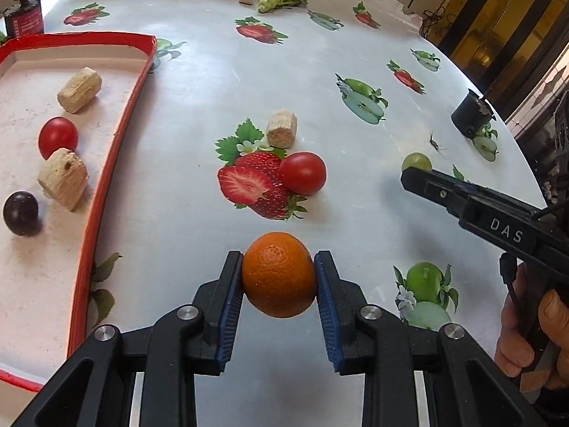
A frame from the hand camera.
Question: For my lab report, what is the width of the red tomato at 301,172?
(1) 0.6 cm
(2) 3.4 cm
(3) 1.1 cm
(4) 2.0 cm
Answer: (2)

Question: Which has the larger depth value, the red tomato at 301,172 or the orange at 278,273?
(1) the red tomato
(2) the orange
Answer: (1)

